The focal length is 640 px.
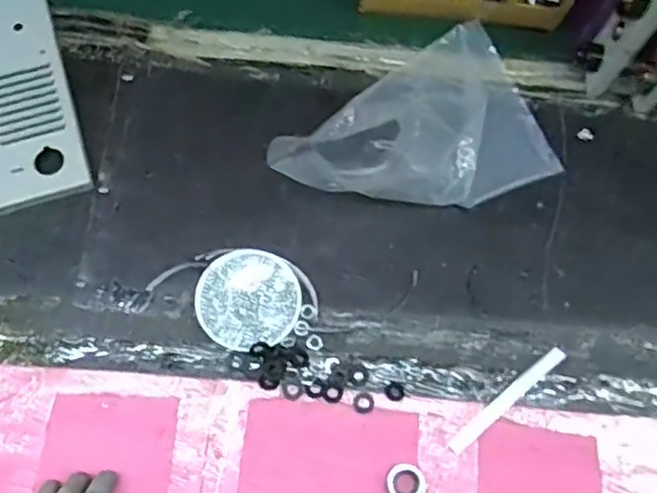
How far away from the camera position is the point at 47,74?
2.303 ft

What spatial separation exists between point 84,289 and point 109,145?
0.520 ft

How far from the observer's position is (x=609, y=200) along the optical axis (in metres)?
0.69

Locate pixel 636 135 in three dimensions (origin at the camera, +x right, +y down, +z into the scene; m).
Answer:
(0.345, -0.125, 0.721)

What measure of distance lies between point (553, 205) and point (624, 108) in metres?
0.16

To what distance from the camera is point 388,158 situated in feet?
2.16

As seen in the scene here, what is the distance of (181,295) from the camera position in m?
0.63

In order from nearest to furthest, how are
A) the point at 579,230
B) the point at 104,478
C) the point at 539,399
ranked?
the point at 104,478
the point at 539,399
the point at 579,230

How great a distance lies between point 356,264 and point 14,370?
34.1cm

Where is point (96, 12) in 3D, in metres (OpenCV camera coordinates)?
(-0.273, -0.275, 0.758)

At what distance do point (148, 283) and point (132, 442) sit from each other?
0.493ft

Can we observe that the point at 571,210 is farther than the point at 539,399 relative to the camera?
Yes

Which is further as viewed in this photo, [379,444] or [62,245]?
[62,245]

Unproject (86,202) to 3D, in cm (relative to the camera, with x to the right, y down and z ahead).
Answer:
(-24.8, -4.5, 66.0)

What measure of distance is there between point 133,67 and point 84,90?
0.194 feet

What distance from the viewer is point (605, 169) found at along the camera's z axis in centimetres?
70.4

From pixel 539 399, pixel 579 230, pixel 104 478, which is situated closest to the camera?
pixel 104 478

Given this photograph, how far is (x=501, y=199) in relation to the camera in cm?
68.7

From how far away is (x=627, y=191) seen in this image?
0.70 meters

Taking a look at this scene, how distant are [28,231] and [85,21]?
10.49 inches

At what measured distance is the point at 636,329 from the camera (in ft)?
2.13

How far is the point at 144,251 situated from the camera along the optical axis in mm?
647

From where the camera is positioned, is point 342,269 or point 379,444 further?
point 342,269
